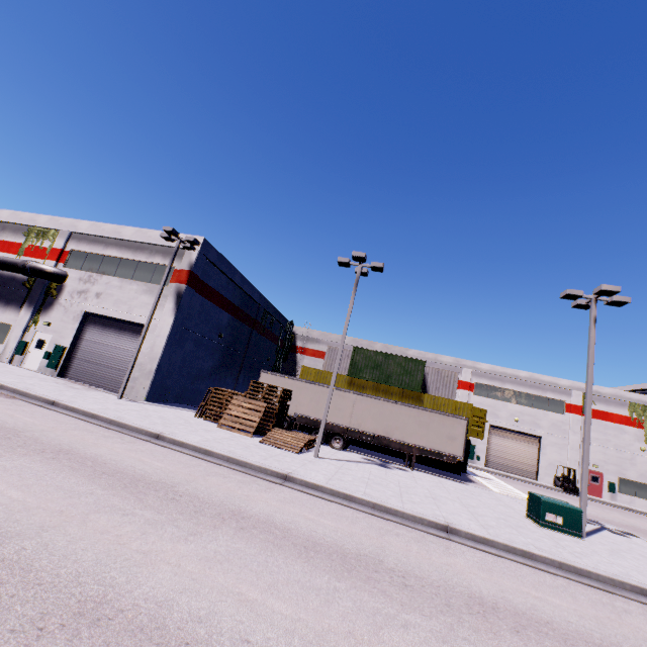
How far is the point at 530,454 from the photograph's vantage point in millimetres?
33938

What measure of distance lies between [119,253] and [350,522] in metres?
23.0

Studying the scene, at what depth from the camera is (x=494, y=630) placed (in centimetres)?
515

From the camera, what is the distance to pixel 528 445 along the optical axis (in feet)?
112

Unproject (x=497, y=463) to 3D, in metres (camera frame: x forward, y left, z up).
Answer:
(34.22, -18.45, -14.81)

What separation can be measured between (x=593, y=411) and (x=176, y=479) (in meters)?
41.1

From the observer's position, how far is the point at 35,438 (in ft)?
28.7

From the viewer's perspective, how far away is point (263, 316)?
109ft

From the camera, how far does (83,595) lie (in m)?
3.76

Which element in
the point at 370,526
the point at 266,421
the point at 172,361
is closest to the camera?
the point at 370,526

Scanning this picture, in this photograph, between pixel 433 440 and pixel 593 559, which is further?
pixel 433 440

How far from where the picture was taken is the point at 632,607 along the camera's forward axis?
747 centimetres

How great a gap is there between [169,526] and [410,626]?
428 centimetres

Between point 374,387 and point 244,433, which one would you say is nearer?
point 244,433

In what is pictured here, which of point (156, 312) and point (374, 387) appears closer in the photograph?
point (156, 312)

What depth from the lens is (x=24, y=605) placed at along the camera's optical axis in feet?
11.3

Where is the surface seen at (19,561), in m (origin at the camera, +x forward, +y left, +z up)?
(4.05, 3.80, -2.98)

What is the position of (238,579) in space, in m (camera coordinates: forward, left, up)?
(4.79, 1.26, -3.79)

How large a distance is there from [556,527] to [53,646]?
1504 centimetres

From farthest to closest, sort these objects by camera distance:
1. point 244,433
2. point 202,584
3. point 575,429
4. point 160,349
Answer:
point 575,429 → point 160,349 → point 244,433 → point 202,584

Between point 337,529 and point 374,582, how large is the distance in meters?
2.12

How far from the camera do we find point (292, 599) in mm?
4637

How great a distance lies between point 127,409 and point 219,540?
459 inches
